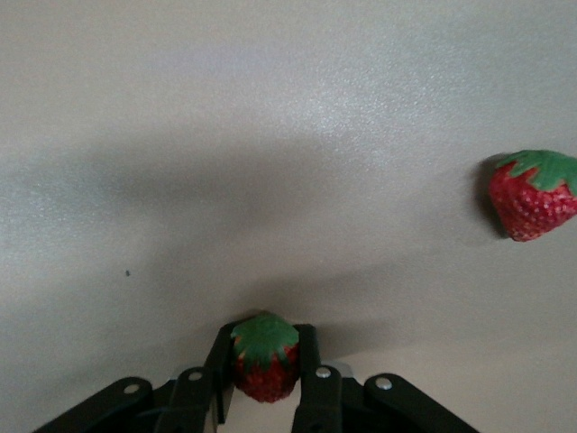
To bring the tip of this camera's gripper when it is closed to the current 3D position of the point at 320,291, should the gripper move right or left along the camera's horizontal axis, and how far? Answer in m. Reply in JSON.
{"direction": "right", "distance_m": 0.024}

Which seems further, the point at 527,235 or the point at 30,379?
the point at 30,379

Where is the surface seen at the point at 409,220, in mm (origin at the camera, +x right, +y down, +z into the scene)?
(50, 1, 146)

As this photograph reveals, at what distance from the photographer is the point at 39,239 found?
0.143 metres

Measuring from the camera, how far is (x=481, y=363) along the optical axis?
0.160 m

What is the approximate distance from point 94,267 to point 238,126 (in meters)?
0.085

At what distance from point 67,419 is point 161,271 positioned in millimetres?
61

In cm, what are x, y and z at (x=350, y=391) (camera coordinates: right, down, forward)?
(2.0, 5.7, 11.4)

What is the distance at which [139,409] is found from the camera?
0.343 ft

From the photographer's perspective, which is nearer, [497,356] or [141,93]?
[141,93]

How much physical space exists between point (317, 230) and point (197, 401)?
76 millimetres

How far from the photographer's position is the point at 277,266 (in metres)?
0.148

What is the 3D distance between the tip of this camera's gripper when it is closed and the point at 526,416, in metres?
0.129

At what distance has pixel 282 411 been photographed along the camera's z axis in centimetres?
16.2

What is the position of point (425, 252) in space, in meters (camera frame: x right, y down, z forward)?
(0.057, 0.015, 0.149)

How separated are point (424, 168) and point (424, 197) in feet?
0.039

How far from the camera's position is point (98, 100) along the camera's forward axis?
133 mm

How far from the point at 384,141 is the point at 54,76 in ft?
0.424

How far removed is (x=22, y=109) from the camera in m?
0.133

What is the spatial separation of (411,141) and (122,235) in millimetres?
124

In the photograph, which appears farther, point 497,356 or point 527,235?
point 497,356

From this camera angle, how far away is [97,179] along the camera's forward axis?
13.9 cm

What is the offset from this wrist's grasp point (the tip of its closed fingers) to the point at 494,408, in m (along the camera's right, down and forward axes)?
(0.108, 0.031, 0.001)

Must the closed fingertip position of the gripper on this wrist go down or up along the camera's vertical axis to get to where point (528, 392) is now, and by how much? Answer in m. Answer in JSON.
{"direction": "down", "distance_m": 0.023}

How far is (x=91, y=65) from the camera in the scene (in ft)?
0.427
